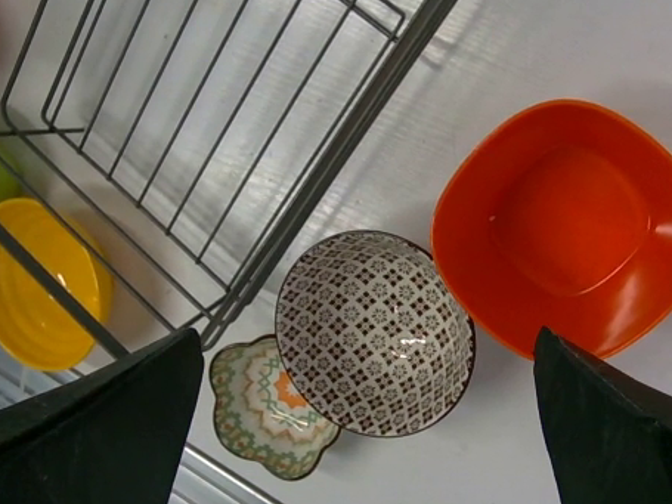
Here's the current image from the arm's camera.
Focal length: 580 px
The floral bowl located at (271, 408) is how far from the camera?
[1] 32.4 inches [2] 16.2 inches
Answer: 2
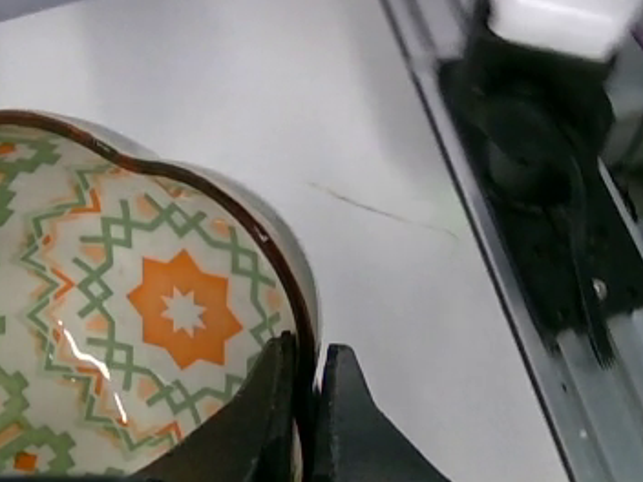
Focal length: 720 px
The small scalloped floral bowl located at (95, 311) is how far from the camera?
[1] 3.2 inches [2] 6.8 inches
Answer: 2
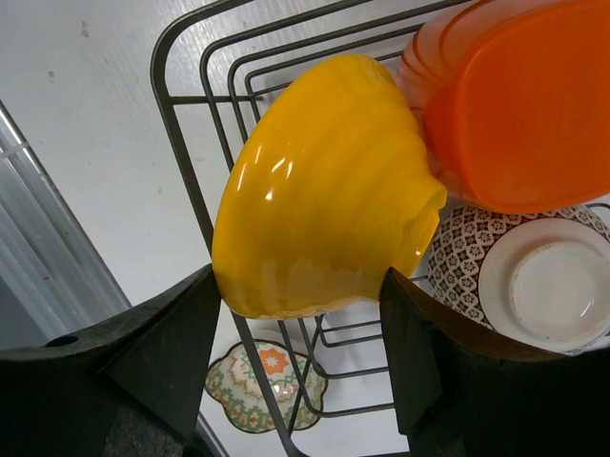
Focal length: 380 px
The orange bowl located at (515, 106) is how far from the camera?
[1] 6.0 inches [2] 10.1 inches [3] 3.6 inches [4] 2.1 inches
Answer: 1
